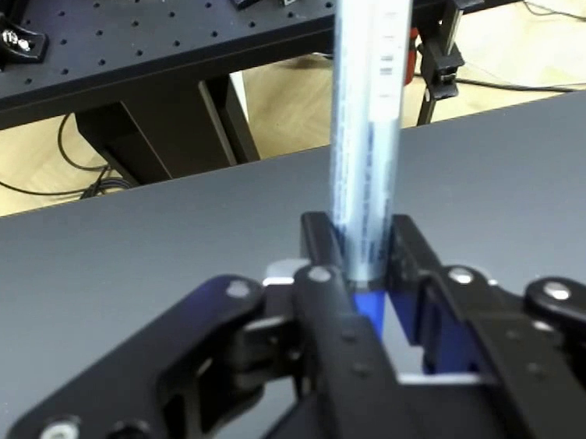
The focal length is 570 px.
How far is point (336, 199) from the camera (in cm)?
15.7
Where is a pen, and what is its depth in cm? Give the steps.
Pixel: (372, 83)
Opposite edges: (332, 128), (399, 135)
Size in the image = √((399 - 332)² + (135 - 128)²) = 67 px
Physical size ≈ 1.7 cm
Depth = focal length × physical size / size in the image = 570 × 1.7 / 67 = 14.5 cm
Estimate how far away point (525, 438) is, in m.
0.078
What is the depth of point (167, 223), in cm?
42.3
